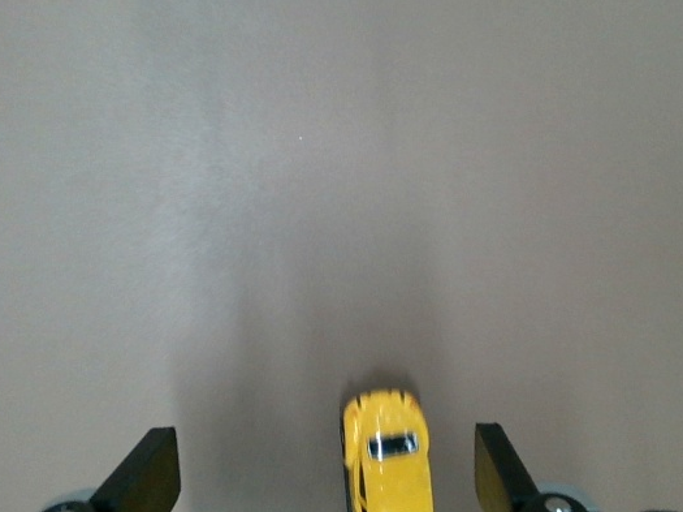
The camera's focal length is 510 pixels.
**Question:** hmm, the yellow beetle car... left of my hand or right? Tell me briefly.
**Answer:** Right for the yellow beetle car.

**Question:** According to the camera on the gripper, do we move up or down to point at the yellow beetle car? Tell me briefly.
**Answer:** In the picture, down.

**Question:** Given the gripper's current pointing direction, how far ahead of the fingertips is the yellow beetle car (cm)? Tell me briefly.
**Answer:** About 8 cm, forward only.

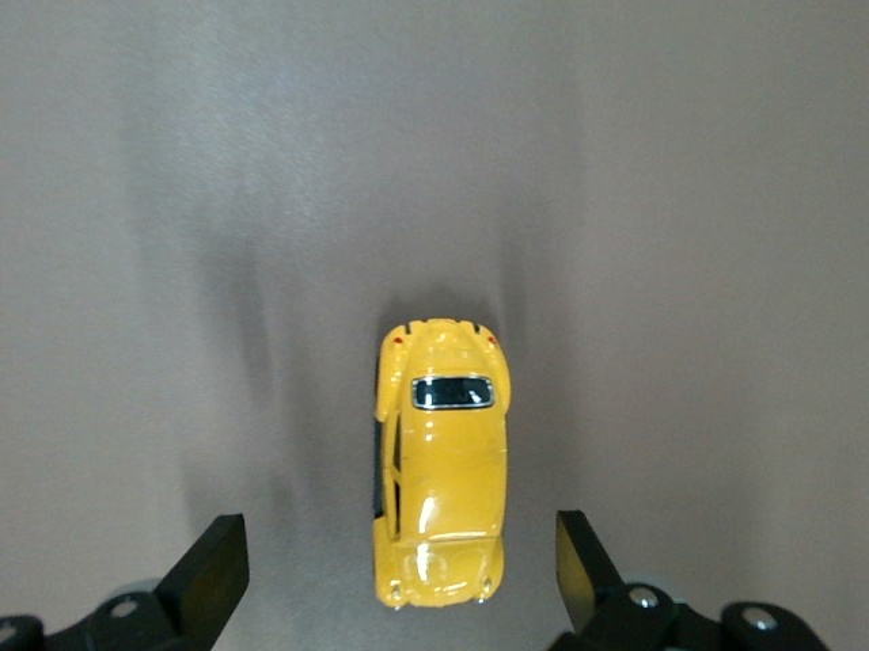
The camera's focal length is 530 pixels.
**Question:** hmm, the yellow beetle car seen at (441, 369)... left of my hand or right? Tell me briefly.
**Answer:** Right for the yellow beetle car.

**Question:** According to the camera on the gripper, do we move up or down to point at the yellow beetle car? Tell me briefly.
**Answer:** In the picture, up.

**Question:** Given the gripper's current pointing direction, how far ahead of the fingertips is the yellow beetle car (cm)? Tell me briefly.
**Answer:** About 2 cm, forward only.

